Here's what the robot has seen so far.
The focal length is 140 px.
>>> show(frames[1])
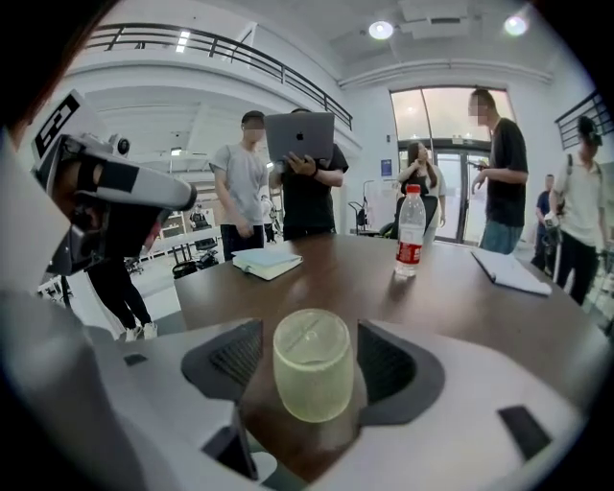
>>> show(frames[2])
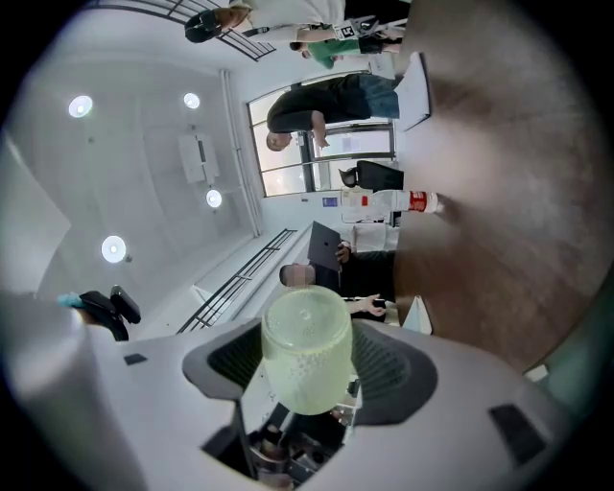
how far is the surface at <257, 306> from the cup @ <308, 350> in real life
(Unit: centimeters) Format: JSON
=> {"estimate_cm": 228.7}
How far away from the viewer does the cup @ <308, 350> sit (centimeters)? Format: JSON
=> {"estimate_cm": 8.5}
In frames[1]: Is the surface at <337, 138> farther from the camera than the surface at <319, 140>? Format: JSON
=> {"estimate": true}
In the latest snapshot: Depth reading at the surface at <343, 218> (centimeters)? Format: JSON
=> {"estimate_cm": 382.1}
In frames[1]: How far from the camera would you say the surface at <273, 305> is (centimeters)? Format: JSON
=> {"estimate_cm": 26.5}
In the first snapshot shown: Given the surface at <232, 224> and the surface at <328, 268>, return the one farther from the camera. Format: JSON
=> {"estimate": "surface at <232, 224>"}
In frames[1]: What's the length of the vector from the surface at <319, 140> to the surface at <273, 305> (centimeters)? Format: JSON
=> {"estimate_cm": 66.5}
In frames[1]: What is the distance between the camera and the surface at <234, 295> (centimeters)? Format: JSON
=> {"estimate_cm": 29.6}
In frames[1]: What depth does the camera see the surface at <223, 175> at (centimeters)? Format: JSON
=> {"estimate_cm": 77.7}
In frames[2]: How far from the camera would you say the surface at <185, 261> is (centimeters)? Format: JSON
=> {"estimate_cm": 352.4}
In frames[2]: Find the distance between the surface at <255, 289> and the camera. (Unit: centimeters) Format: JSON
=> {"estimate_cm": 229.5}
